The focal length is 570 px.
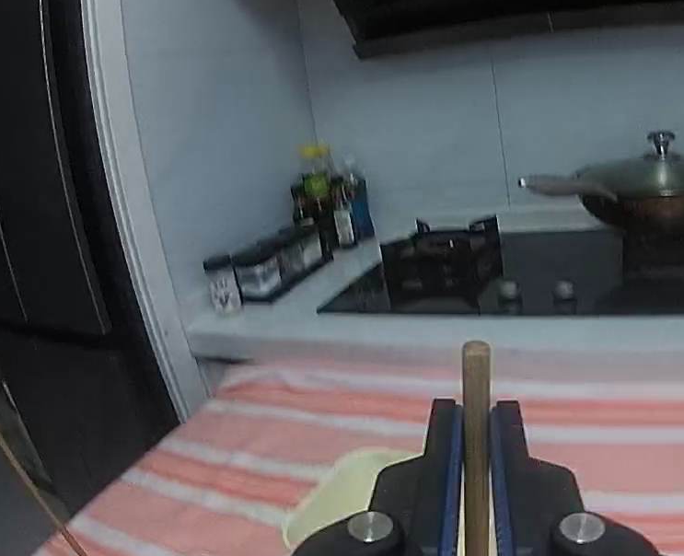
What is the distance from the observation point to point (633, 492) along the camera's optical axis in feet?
1.579

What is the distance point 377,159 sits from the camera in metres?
1.389

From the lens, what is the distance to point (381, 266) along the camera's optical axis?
1.162 m

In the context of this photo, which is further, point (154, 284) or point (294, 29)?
point (294, 29)

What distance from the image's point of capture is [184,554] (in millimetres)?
556

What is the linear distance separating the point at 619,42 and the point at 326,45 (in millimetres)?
713

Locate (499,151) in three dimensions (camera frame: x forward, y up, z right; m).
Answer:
(1.230, 0.290, 0.353)

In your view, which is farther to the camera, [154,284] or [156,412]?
[156,412]

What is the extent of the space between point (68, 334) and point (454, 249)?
0.903 meters

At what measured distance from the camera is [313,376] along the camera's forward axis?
855 mm

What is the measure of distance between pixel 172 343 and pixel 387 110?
741mm

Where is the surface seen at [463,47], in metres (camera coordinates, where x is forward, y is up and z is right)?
(1.183, 0.523, 0.258)

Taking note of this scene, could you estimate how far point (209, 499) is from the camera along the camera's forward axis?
0.643 metres

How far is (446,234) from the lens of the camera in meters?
1.126

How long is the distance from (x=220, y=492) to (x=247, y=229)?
666 millimetres

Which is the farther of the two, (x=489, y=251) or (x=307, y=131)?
(x=307, y=131)

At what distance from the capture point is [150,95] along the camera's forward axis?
3.172 ft
